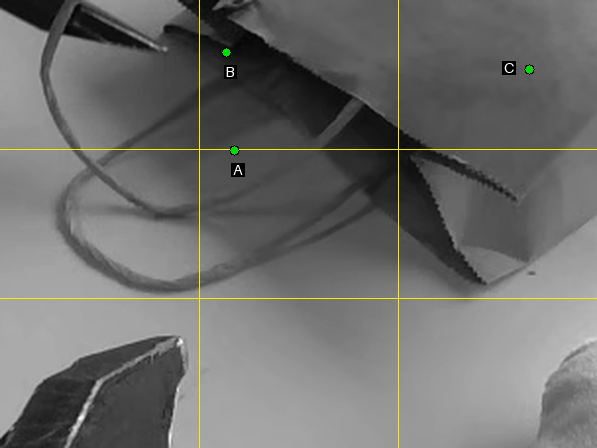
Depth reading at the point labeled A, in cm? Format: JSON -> {"value_cm": 30.8}
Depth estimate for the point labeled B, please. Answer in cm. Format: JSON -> {"value_cm": 34.7}
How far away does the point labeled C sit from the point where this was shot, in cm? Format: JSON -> {"value_cm": 22.6}
